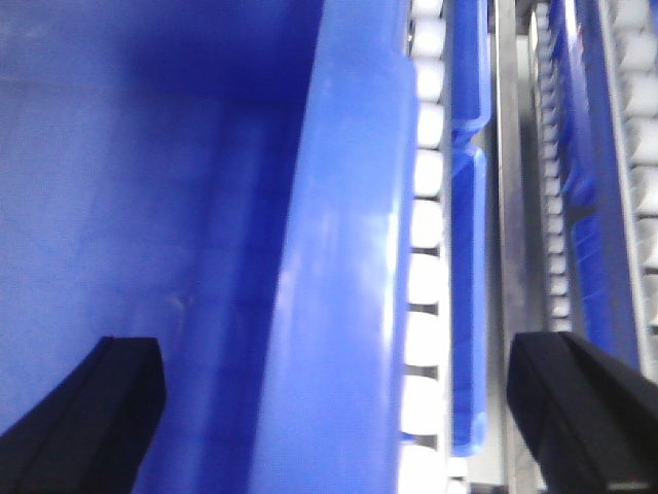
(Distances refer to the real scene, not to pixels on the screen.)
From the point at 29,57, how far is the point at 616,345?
37.7cm

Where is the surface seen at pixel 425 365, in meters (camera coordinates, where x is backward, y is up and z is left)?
(-0.267, -0.071, -0.050)

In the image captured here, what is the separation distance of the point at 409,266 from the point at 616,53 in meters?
0.353

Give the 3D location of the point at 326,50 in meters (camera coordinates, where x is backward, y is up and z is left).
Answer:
(-0.125, 0.044, 0.001)

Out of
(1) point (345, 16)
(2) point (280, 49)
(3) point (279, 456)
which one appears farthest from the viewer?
(2) point (280, 49)

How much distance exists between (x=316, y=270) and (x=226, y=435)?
0.178 m

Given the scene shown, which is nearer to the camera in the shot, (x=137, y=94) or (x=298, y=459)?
(x=298, y=459)

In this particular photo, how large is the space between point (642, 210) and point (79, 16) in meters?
0.345

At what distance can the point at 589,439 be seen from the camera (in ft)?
0.265

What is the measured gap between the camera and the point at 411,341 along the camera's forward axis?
26.1 cm

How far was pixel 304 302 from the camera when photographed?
97mm

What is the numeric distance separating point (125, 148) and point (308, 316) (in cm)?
22.8

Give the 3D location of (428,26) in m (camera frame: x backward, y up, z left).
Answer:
(-0.362, 0.143, -0.070)

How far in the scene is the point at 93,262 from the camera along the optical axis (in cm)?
26.6

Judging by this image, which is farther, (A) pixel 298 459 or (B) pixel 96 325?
(B) pixel 96 325

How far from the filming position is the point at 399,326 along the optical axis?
0.098 meters

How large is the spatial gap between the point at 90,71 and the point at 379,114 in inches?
8.81

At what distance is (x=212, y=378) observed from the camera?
0.826ft

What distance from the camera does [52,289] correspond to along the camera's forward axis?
261mm

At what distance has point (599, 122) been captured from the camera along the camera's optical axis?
0.360 meters

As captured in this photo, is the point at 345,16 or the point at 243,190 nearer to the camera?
the point at 345,16

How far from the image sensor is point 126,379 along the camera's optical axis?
9.6cm

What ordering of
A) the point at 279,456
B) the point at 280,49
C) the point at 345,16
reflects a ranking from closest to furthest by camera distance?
the point at 279,456, the point at 345,16, the point at 280,49
